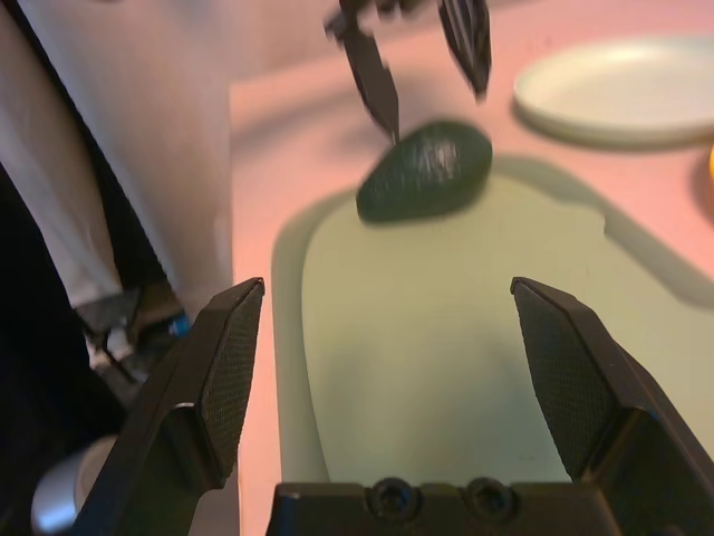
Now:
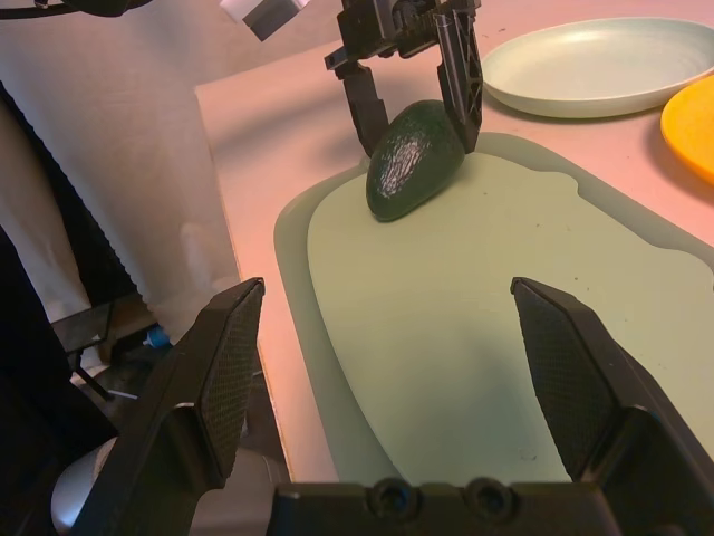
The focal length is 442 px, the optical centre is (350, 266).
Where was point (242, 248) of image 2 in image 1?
[244, 257]
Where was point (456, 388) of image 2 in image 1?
[434, 439]
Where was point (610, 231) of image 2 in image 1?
[634, 278]
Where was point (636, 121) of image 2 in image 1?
[683, 153]
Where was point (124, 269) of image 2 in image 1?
[156, 258]
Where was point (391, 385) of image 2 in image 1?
[365, 426]
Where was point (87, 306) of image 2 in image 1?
[119, 290]
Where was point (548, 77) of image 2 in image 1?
[591, 97]
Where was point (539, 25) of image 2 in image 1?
[590, 39]
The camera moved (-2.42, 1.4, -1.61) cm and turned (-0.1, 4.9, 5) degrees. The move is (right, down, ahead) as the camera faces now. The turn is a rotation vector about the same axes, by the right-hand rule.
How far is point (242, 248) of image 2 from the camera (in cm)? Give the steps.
Match in image 1: (244, 257)
Lens distortion: small
Corrected for the turn = (244, 257) rotated by (0.1, -4.9, -5) degrees = (203, 267)
Shift in x = 203 − 242 = -39 px
Pixels from centre = 203 − 350 = -147 px
Depth = (focal length × move right − pixels from centre × move ahead) / shift = (442 × (-2.42) − (-147) × (-1.61)) / (-39) = (-1069.64 − 236.67) / (-39) = -1306.31 / (-39) = 33.5 cm
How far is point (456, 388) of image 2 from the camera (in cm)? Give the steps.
Match in image 1: (434, 439)
Lens distortion: small
Corrected for the turn = (434, 439) rotated by (0.1, -4.9, -5) degrees = (410, 430)
Shift in x = 410 − 456 = -46 px
Pixels from centre = 410 − 350 = 60 px
Depth = (focal length × move right − pixels from centre × move ahead) / shift = (442 × (-2.42) − 60 × (-1.61)) / (-46) = (-1069.64 − (-96.6)) / (-46) = -973.04 / (-46) = 21.2 cm
